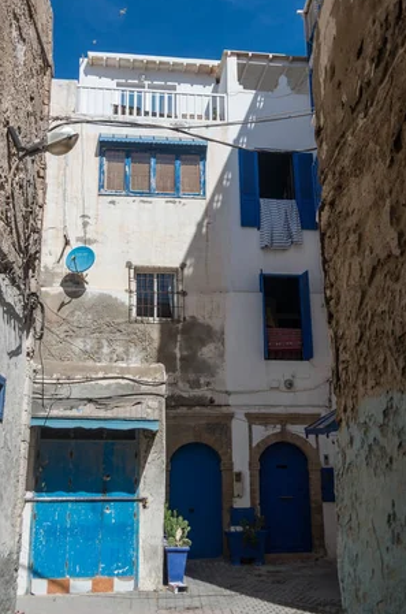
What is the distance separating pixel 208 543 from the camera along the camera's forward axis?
13.6 metres

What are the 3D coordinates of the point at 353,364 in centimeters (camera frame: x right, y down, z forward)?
(58, 22, 248)

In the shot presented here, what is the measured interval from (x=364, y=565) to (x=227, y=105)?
49.7 feet

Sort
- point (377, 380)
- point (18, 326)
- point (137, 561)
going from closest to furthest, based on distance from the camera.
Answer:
point (377, 380) < point (18, 326) < point (137, 561)

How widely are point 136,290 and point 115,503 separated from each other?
5943 millimetres

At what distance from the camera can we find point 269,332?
1489cm

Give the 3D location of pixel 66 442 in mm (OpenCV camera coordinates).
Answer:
(-2236, 2212, 10297)

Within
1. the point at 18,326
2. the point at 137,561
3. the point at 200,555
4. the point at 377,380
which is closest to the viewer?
the point at 377,380

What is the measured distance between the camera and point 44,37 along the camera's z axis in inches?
295

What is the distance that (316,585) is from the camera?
1046 centimetres

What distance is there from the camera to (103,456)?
33.5ft

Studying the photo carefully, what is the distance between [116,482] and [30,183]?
5145 millimetres

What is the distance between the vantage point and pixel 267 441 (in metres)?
14.2

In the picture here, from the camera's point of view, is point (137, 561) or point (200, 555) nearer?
point (137, 561)

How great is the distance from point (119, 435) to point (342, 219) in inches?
325

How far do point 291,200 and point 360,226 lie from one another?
13.8m

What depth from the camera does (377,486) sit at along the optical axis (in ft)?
6.95

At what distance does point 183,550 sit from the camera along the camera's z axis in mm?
9978

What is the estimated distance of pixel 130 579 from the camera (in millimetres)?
9695

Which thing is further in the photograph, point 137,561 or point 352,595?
point 137,561

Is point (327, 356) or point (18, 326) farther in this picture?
point (327, 356)

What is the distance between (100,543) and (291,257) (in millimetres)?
8334

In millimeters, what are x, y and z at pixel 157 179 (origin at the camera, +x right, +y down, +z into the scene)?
(-1097, -3087, 15315)
